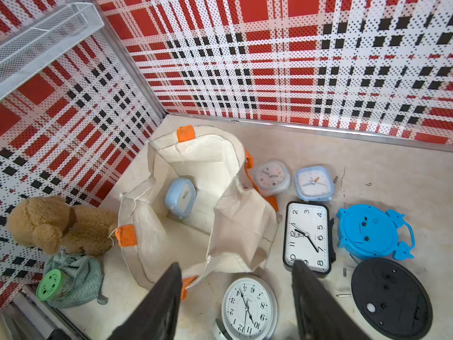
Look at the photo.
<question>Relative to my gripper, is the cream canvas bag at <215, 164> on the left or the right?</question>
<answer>left</answer>
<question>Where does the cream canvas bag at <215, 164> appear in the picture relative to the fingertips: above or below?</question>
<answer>above</answer>
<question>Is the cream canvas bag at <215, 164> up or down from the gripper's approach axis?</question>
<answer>down</answer>
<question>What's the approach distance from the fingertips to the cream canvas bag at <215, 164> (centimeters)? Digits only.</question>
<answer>40.5</answer>
